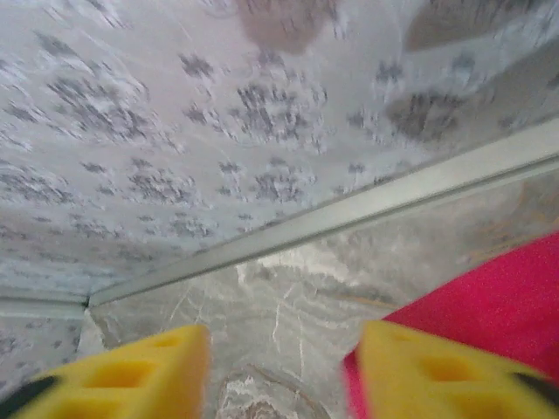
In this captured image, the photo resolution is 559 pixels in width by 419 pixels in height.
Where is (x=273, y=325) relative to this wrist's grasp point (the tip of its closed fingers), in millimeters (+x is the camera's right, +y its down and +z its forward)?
(-6, 56, 175)

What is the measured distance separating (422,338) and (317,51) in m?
0.12

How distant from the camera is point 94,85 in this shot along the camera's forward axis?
15.5cm

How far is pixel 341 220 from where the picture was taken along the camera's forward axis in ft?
0.83

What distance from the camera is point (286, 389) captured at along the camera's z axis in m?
0.24

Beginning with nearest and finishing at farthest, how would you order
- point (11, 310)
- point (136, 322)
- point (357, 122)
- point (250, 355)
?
point (357, 122), point (250, 355), point (136, 322), point (11, 310)

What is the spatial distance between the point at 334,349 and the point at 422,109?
0.522 ft

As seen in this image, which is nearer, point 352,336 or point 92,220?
point 352,336

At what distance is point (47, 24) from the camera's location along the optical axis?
0.13 metres

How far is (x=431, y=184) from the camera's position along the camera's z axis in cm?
21.1

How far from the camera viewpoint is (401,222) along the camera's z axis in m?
0.22

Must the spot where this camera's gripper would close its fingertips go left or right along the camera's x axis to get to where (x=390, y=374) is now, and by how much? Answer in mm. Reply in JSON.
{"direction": "right", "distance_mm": 22}

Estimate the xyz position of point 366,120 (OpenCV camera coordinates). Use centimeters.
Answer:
(4.7, -4.9, 18.6)

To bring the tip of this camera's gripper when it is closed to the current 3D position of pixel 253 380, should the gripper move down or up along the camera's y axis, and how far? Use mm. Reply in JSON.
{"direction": "down", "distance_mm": 99}

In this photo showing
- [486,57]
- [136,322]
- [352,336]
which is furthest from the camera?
[136,322]

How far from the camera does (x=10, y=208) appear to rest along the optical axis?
26.8cm

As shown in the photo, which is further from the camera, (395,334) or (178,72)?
(178,72)

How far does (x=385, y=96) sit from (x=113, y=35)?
0.12 metres

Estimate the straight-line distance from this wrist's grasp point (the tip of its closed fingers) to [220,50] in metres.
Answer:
0.12

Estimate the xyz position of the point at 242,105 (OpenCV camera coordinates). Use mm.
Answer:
(-19, -53, 172)

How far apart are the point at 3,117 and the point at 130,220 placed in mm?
141

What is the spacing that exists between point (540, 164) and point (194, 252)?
0.32 meters

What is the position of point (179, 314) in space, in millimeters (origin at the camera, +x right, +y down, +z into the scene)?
(-109, 113, 366)

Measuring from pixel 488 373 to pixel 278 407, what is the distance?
218 millimetres

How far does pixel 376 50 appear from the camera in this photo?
143 mm

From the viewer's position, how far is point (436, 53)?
14.6cm

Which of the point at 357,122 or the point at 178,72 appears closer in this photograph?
the point at 178,72
